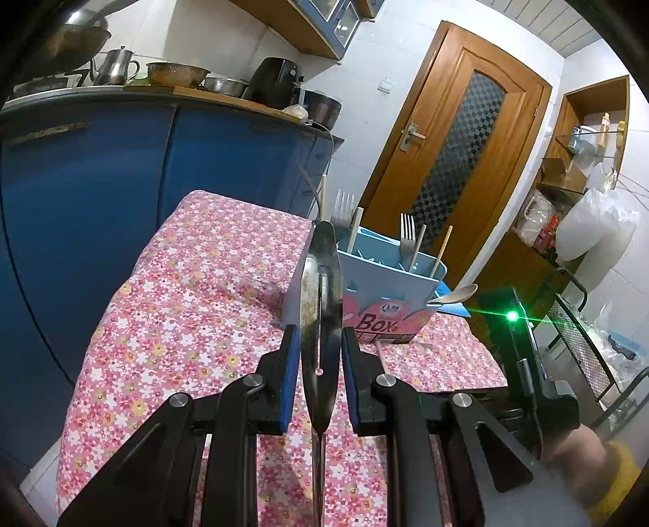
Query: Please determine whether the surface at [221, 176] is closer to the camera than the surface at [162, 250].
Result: no
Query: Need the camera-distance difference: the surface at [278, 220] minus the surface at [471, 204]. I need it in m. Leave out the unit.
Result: -0.837
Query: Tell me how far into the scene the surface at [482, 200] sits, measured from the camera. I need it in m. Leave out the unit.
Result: 1.303
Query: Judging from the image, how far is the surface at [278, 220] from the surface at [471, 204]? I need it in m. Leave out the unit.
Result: 1.362
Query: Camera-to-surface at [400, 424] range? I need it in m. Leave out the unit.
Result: 0.059
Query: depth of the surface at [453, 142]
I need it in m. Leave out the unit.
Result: 1.199
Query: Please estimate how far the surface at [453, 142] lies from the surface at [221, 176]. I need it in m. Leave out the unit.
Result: 1.298
